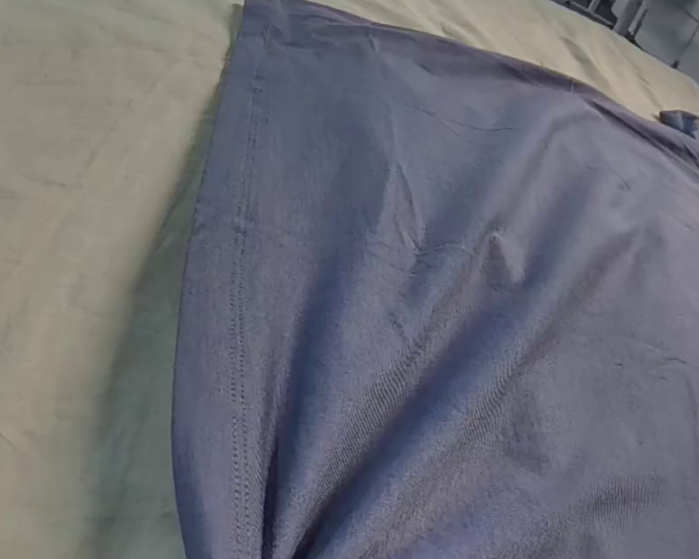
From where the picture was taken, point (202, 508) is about 0.118m away.
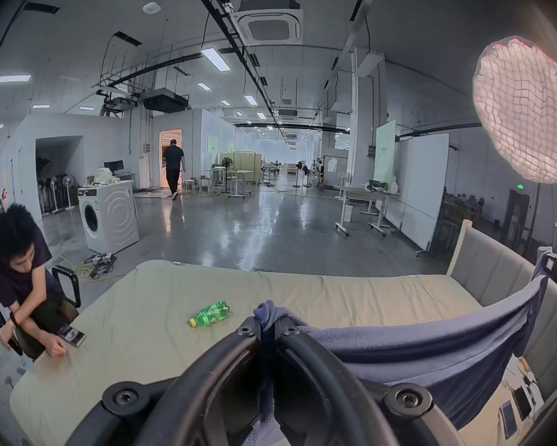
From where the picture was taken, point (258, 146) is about 7.003m away.
